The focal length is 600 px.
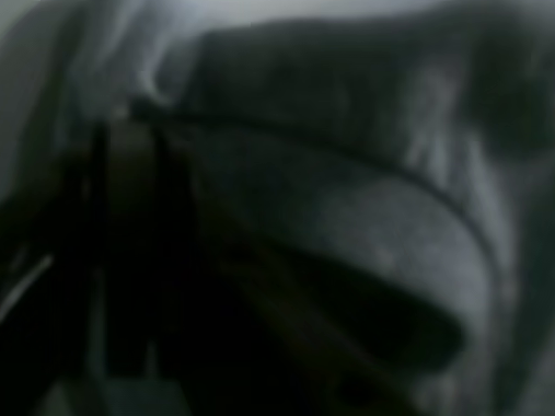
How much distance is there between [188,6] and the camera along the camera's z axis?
14.1 cm

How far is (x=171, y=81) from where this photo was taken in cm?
13.2

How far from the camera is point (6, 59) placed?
113mm

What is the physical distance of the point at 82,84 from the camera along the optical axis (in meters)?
0.121

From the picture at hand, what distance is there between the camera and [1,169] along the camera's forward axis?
113 mm

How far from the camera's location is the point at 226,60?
139 millimetres

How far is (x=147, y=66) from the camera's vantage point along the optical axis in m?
0.127

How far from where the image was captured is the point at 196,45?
0.137 m

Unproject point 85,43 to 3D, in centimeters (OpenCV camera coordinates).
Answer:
(-4.1, -3.6, 12.2)

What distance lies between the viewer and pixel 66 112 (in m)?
0.121
